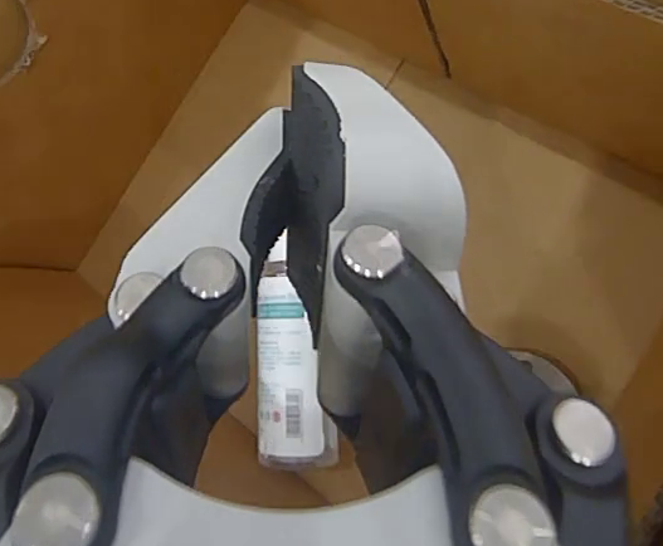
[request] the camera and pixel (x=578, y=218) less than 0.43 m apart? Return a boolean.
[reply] True
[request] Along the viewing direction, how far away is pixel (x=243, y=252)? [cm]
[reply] ~9.6 cm
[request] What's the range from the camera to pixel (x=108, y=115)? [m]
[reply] ~0.326 m
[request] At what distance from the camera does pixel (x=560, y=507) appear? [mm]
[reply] ~73 mm
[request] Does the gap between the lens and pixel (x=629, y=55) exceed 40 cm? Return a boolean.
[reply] False
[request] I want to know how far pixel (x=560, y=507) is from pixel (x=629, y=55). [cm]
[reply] ~16.0 cm
